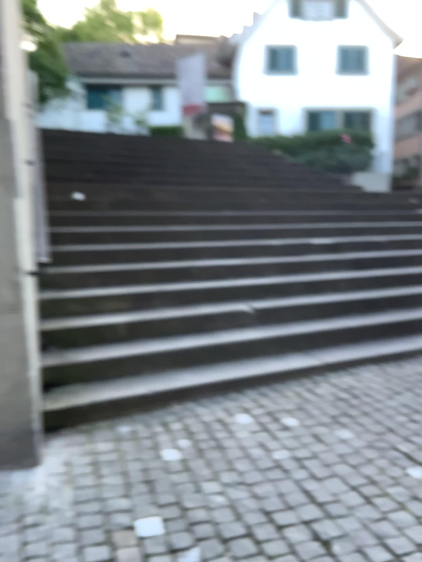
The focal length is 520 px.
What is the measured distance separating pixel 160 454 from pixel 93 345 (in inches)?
45.2

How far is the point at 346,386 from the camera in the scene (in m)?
3.51

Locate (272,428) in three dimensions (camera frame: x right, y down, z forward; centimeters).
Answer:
(34, 83, 289)

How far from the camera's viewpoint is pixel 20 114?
237cm

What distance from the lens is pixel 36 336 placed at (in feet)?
8.29

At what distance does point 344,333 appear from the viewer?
14.1 feet

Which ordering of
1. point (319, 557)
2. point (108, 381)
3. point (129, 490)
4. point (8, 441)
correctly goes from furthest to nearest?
point (108, 381) > point (8, 441) > point (129, 490) > point (319, 557)

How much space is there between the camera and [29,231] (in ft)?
8.04

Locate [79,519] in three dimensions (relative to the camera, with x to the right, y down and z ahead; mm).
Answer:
(-533, 968, 2091)

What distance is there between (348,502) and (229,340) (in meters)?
1.82

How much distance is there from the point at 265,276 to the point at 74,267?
1.77 meters

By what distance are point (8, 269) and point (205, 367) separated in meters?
1.59

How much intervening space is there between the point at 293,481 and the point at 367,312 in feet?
8.56

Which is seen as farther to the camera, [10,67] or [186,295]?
[186,295]

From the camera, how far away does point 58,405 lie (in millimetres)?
2971

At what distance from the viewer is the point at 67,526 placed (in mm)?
2048

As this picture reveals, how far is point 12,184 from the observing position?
7.68ft

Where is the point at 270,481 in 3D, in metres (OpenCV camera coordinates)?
(0.27, 0.92, 2.37)

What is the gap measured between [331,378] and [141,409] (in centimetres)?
139

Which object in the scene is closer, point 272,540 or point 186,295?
point 272,540

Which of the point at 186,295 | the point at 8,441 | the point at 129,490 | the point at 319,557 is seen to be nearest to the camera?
the point at 319,557

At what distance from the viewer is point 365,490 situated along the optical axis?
2.30 metres
